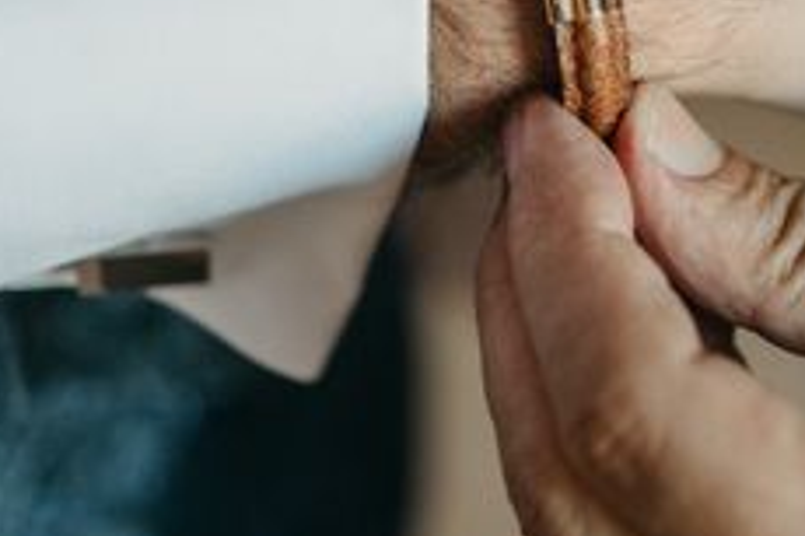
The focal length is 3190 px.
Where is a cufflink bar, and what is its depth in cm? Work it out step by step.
Position in the image: (134, 268)
Edge pixels: (5, 289), (211, 257)
Span in the image = sqrt((211 - 5)**2 + (289 - 257)**2) = 208 px
Real span ~ 2.7 cm
Depth = focal length * real span / span in the image = 3190 * 2.7 / 208 = 41.4 cm
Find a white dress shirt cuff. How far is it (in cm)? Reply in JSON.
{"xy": [141, 29], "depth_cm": 37.5}
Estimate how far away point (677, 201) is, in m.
0.380
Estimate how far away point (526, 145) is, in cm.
38.1
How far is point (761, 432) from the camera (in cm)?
34.7
